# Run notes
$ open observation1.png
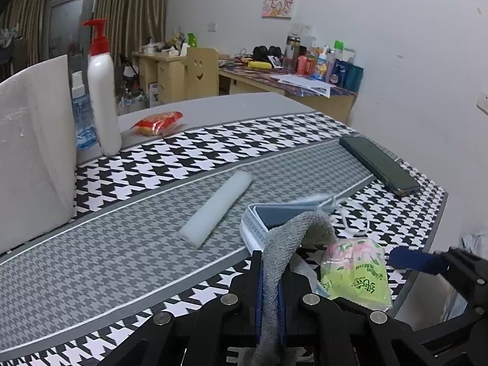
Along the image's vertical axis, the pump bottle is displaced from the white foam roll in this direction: up.
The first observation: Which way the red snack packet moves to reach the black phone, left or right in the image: right.
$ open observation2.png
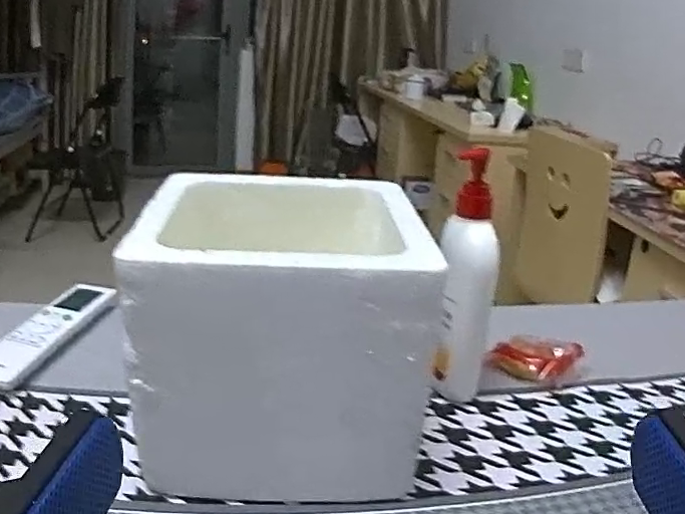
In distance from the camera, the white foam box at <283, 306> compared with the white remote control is closer.
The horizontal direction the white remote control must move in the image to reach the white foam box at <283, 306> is right.
